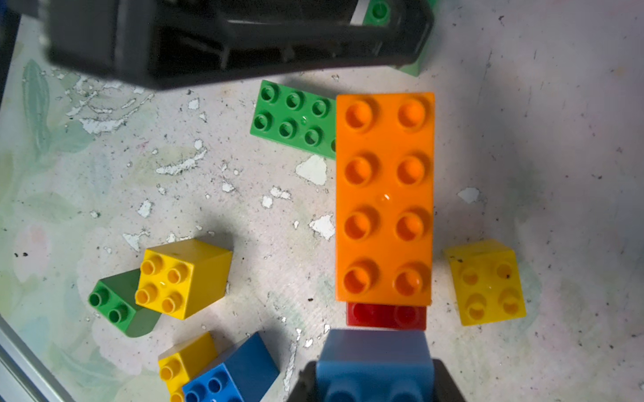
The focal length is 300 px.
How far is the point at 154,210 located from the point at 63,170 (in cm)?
8.0

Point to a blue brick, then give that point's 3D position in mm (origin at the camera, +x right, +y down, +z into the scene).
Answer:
[375, 392], at (14, 47, 77)

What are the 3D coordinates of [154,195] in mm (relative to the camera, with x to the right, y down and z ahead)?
(-117, -3, 236)

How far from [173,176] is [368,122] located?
183 millimetres

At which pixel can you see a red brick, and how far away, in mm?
(386, 316), 104 mm

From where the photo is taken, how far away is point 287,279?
20.9 cm

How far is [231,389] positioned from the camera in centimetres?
17.9

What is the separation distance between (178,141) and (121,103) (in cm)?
5.1

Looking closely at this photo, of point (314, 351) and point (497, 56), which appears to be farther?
point (314, 351)

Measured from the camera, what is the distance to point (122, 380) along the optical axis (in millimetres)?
249

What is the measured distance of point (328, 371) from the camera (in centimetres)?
8.0

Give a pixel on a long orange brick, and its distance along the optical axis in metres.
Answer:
(384,198), 0.092 metres

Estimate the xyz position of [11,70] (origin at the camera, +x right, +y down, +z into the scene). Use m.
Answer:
(-0.228, -0.091, 0.265)

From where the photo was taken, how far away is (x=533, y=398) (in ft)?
0.55

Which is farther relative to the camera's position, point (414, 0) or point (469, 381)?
point (469, 381)

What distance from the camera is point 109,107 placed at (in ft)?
0.80

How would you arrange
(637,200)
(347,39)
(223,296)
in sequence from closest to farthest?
1. (347,39)
2. (637,200)
3. (223,296)

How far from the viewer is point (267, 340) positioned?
215 millimetres

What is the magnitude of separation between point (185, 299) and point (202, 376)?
4.2 cm

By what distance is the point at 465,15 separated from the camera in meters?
0.17
